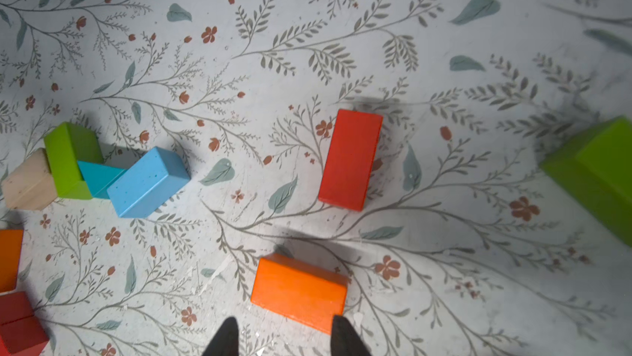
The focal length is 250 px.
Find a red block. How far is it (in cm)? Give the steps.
Position in the image: (350, 157)
Edge pixels: (339, 206), (360, 113)
Apparent size = sqrt((360 - 339)^2 + (206 - 113)^2) = 95 px
True size: about 5.9 cm
Depth = focal length * true size / apparent size = 250 * 5.9 / 95 = 15.5 cm
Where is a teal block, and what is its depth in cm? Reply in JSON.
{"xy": [100, 176], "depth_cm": 21.6}
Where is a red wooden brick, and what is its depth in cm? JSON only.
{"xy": [12, 348], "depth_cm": 22.2}
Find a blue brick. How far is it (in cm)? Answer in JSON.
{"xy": [153, 180], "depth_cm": 20.2}
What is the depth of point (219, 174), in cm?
22.0
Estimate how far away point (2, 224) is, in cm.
28.3
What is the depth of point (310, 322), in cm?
15.8
